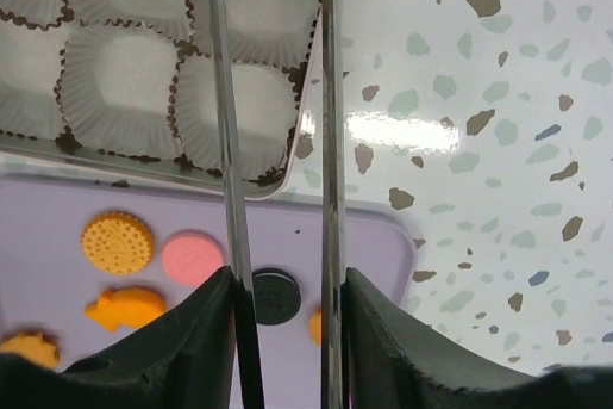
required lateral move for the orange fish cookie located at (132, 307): left
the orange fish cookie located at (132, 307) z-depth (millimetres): 337
